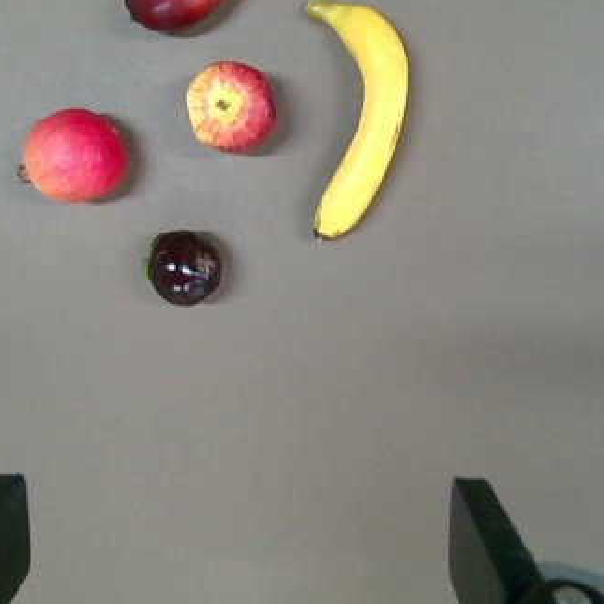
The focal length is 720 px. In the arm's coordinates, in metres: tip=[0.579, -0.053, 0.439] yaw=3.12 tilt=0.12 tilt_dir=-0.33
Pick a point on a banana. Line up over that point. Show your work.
Banana: at (365, 32)
Going straight down, the gripper lands at: (331, 289)
Offset right in the picture ≈ 0.031 m
Offset up in the picture ≈ 0.202 m
Picture right, in the arm's axes = (cos(yaw), sin(yaw)) = (cos(3.12), sin(3.12)) = (-1.000, 0.022)
Picture up, in the arm's axes = (-sin(yaw), cos(yaw)) = (-0.022, -1.000)
Move = offset right × picture right + offset up × picture up = 0.031 × (-1.000, 0.022) + 0.202 × (-0.022, -1.000) = (-0.035, -0.201) m
Target = tip + move = (0.579, -0.053) + (-0.035, -0.201) = (0.544, -0.254) m
Length of the move = √((-0.035)² + (-0.201)²) = 0.204 m
Lined up before the move (within 0.02 m)? 0.204 ≥ 0.02, so no
